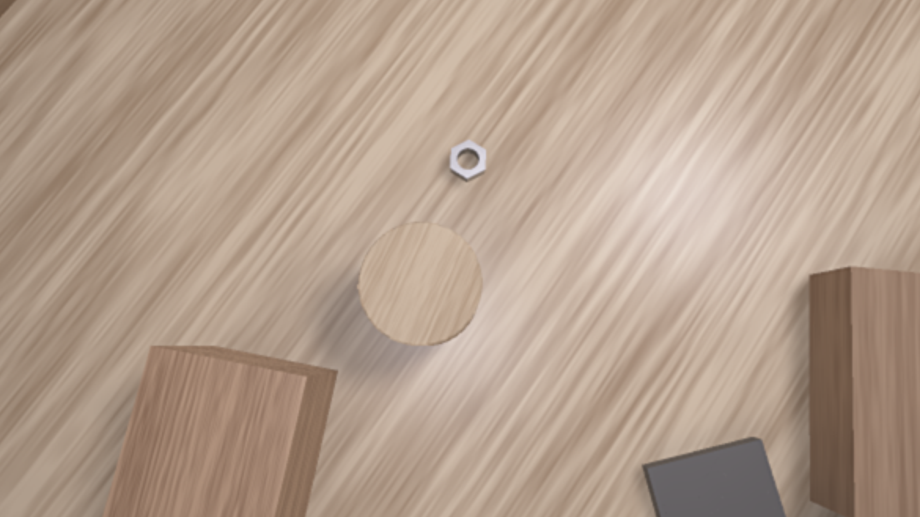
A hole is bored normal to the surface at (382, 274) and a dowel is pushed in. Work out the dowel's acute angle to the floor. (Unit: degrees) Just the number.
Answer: 90
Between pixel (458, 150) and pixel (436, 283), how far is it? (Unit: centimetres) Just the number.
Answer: 8
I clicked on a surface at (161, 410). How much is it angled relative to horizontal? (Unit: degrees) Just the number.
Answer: 0
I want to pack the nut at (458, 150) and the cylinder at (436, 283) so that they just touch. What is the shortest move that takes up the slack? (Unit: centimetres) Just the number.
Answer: 3
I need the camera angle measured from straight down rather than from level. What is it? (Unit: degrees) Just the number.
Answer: 8
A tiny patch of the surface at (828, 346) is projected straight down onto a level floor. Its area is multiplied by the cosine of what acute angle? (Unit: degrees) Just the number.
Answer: 90
